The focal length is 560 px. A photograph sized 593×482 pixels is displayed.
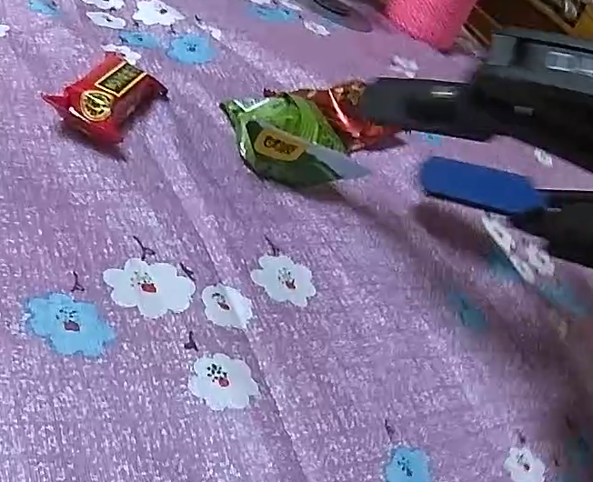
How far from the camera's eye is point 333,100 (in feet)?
0.849

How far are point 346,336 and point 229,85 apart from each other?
14.8 centimetres

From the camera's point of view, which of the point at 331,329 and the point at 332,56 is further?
the point at 332,56

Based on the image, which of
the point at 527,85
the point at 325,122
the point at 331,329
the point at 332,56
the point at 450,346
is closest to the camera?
the point at 527,85

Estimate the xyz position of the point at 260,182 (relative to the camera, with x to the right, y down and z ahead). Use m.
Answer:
(-0.014, -0.024, 0.226)

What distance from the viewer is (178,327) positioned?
156 mm

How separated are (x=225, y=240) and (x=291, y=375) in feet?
0.178

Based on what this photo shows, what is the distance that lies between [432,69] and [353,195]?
0.857ft

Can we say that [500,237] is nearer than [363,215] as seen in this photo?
No

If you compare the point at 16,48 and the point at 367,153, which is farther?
the point at 367,153

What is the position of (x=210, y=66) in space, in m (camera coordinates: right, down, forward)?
(-0.041, -0.091, 0.278)

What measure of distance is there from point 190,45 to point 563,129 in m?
0.197

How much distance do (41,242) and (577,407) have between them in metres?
0.232

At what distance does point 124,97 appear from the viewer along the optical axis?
0.204 meters

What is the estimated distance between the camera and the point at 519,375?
0.220 m

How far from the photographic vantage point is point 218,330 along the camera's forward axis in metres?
0.162

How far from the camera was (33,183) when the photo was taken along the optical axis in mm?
170

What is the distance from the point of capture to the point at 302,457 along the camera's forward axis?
14.4 centimetres

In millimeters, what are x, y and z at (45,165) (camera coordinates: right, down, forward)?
(-85, -28, 178)

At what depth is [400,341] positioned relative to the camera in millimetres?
197

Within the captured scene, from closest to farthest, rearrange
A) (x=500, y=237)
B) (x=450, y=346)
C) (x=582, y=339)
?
1. (x=450, y=346)
2. (x=582, y=339)
3. (x=500, y=237)

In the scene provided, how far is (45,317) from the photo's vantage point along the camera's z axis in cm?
13.7

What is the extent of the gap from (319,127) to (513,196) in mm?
85
